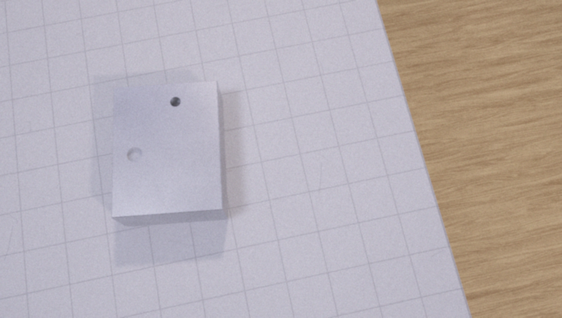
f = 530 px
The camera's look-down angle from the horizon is 74 degrees.
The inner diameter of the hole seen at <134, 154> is 9 mm.
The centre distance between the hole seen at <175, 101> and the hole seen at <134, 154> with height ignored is 38 mm.
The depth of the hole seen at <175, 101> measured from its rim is 8 mm.
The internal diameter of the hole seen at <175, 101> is 6 mm.
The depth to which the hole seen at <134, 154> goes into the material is 3 mm.
